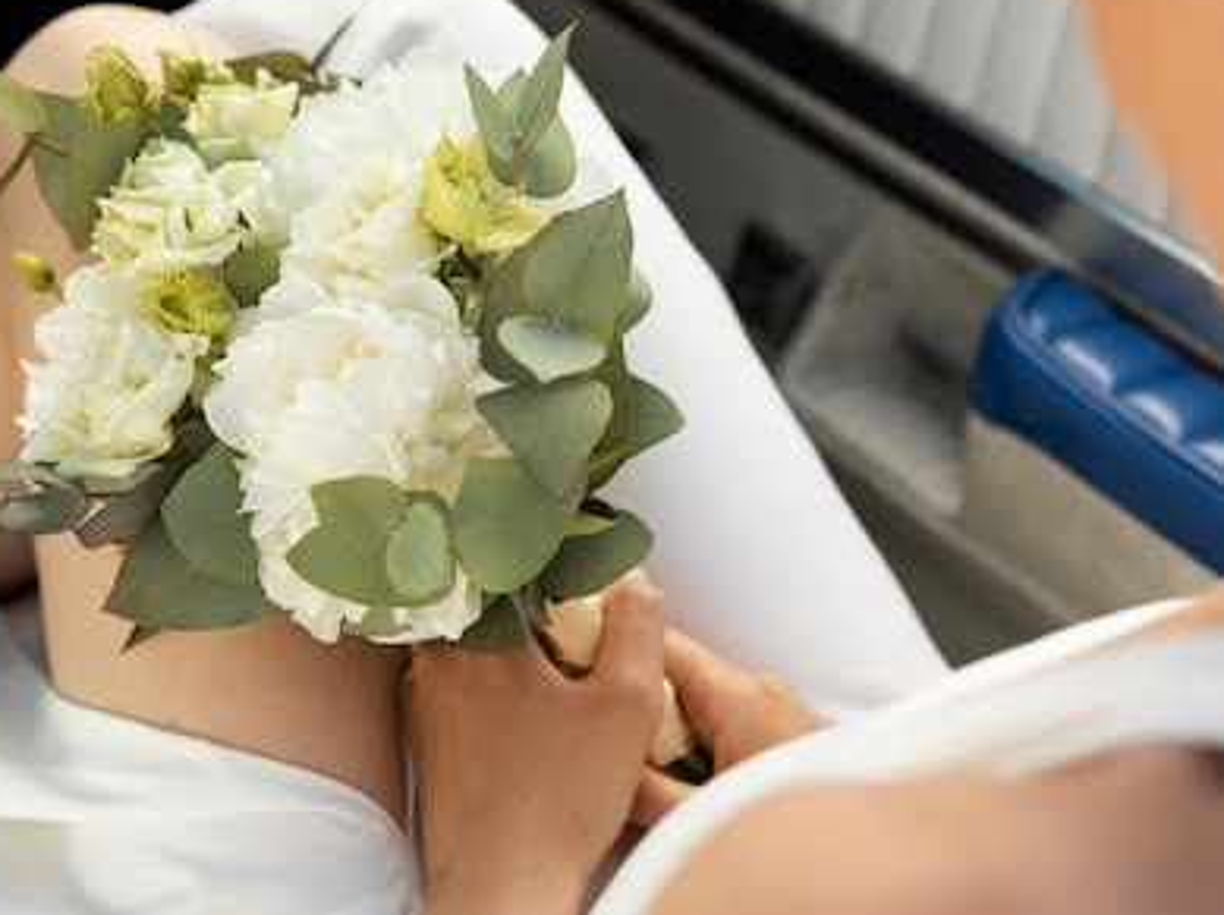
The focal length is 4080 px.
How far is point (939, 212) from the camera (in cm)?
194.8
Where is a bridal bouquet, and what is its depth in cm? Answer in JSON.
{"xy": [322, 344], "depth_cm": 136.8}
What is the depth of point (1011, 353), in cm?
180.7
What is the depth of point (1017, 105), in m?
1.914
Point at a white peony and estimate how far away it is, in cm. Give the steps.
Location: (347, 422)
Edges: (331, 639), (353, 297)
Size in the image = sqrt((353 - 331)^2 + (639 - 297)^2) = 343 px
True size ≈ 11.5 cm
Depth = focal length * true size / size in the image = 4080 * 11.5 / 343 = 136.8 cm
